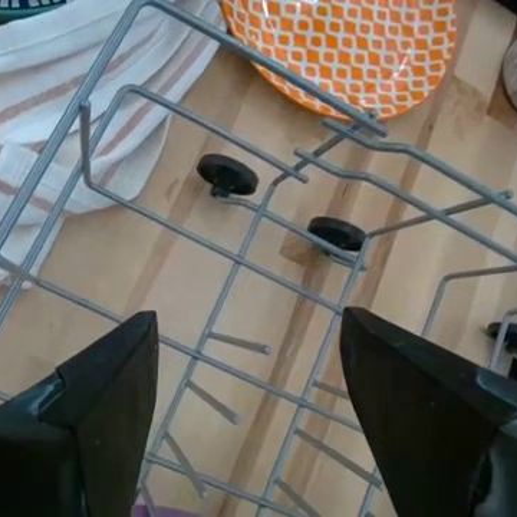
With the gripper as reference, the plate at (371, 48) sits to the right.
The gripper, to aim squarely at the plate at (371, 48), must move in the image up.
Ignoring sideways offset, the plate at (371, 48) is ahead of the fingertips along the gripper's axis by 345 mm.
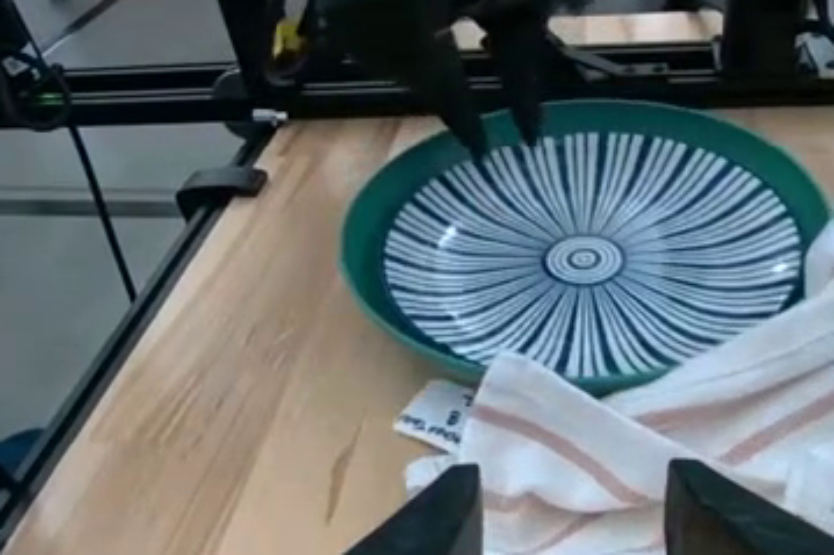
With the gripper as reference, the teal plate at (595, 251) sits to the right.
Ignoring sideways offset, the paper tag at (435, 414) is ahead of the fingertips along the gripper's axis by 223 mm.
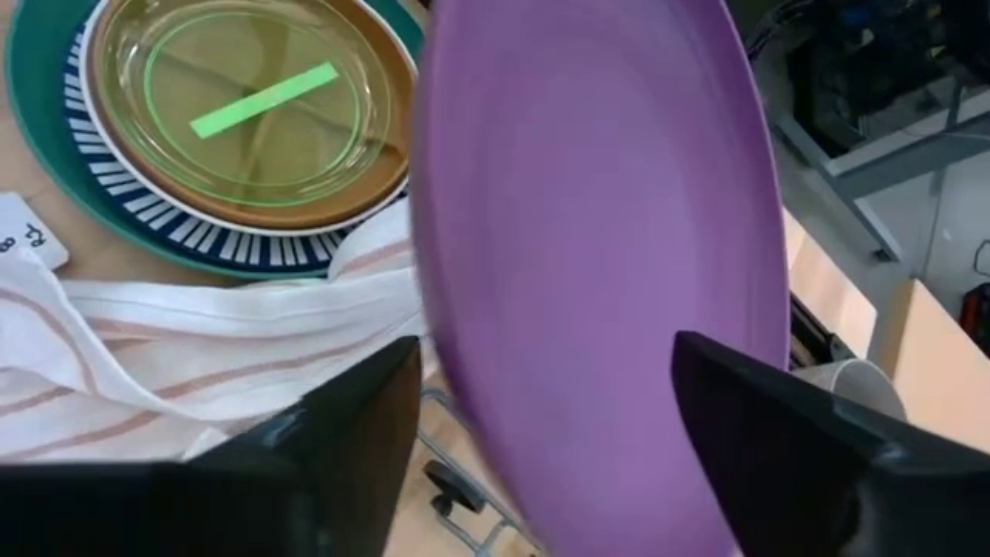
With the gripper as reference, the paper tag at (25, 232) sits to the left.
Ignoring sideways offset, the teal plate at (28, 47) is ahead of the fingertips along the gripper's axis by 190 mm.
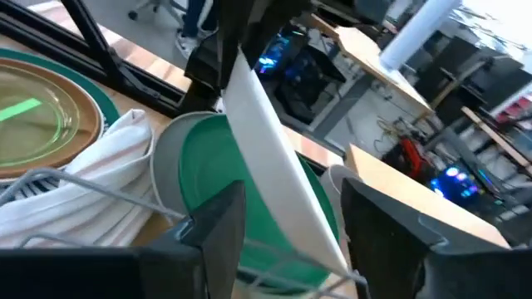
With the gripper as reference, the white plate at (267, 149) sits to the left.
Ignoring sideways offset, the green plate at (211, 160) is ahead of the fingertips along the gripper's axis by 243 mm.
